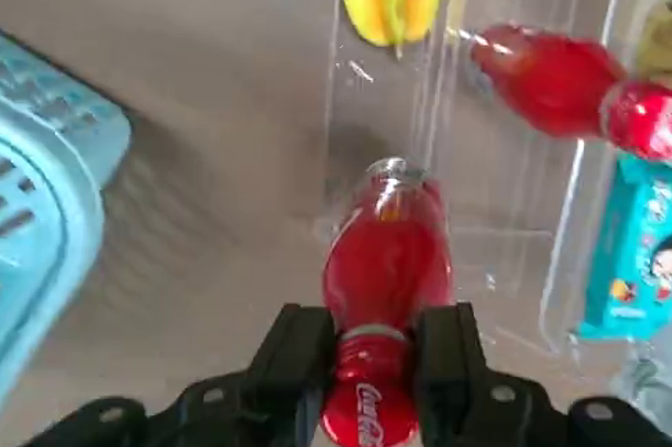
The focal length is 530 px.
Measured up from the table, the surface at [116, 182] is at 0.000 metres.
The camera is 0.433 metres above the table.
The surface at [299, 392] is 0.345 metres above the table.
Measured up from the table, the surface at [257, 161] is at 0.000 metres.
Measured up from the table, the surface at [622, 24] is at 0.156 metres.
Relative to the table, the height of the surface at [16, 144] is 0.180 metres.
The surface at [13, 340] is 0.179 metres above the table.
